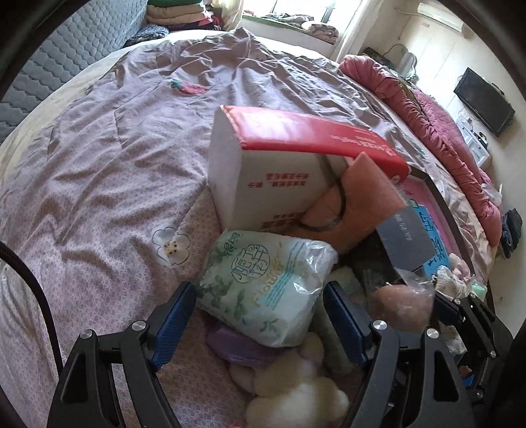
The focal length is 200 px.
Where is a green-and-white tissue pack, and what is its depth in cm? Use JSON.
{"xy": [263, 286], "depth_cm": 10.0}
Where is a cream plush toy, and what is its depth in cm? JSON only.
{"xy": [296, 388], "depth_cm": 8.4}
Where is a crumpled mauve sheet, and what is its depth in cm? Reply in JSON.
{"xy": [115, 131], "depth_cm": 17.6}
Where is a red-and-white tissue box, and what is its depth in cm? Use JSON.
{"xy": [263, 171], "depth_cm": 10.6}
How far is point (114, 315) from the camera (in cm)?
9.3
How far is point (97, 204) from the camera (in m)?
0.127
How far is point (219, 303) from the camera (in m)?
0.104
